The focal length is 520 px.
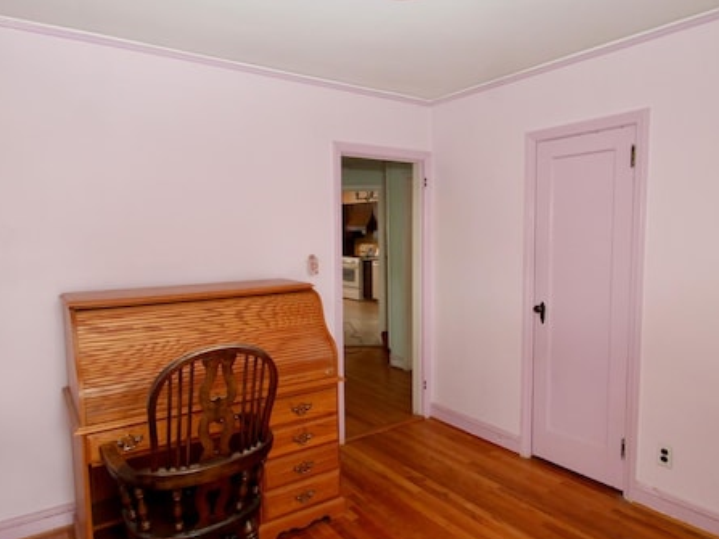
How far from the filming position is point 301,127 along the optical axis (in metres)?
3.22

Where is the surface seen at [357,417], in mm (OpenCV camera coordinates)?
(-9, 1130, 3899)

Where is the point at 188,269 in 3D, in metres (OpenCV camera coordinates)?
(-0.92, 0.00, 2.83)

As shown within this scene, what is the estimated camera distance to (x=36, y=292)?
7.99 feet

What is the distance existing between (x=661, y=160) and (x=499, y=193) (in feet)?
3.29

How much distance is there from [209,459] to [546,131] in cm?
250

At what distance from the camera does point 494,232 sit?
3359 mm

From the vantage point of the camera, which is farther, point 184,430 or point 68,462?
point 68,462

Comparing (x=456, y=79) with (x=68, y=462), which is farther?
(x=456, y=79)

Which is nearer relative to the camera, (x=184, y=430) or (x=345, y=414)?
(x=184, y=430)

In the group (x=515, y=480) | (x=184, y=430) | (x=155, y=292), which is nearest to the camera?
(x=184, y=430)

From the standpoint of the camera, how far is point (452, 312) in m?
3.73

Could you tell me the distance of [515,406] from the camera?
328 cm

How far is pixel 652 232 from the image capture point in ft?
8.33

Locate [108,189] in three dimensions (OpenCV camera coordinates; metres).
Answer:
(-1.23, -0.39, 2.60)

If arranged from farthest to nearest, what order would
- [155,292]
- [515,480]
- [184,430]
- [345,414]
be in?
[345,414] → [515,480] → [155,292] → [184,430]

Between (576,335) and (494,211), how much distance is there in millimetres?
943

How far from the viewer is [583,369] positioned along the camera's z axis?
291 cm

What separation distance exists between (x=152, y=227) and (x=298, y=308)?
877mm

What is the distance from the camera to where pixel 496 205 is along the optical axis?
3.34 meters

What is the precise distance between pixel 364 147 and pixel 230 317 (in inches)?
64.3

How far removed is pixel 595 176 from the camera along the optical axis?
2794mm

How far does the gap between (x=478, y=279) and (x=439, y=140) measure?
3.48 feet
